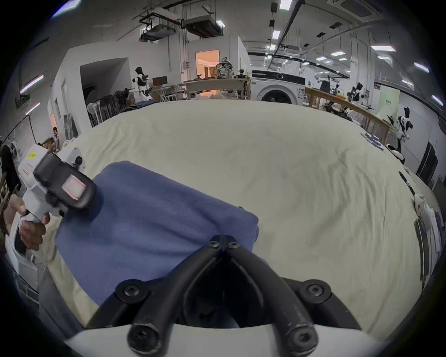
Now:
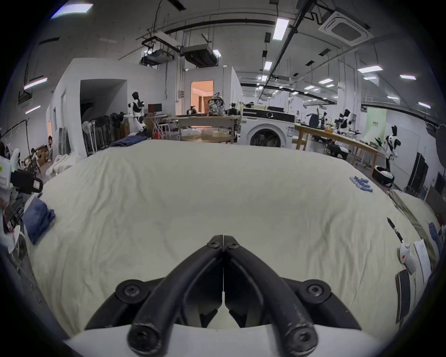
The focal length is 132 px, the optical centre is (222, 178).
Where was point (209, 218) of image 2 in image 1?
[226, 137]
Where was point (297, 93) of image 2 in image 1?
[308, 64]
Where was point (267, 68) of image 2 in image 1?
[275, 37]
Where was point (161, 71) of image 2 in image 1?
[163, 45]
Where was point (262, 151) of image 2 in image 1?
[270, 105]
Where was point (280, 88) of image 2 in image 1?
[290, 58]
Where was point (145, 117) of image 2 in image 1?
[151, 90]
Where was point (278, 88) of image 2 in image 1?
[288, 58]
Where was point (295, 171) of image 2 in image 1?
[306, 118]
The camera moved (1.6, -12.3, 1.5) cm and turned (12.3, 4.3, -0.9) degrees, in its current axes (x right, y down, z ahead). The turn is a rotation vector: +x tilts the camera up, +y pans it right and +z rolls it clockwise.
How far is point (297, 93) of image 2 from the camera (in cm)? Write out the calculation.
In image 1: (308, 64)
Lens distortion: too large to triangulate
Depth ≈ 593.0 cm
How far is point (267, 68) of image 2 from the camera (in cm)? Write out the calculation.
In image 1: (275, 37)
Lens distortion: too large to triangulate
Depth ≈ 521.3 cm
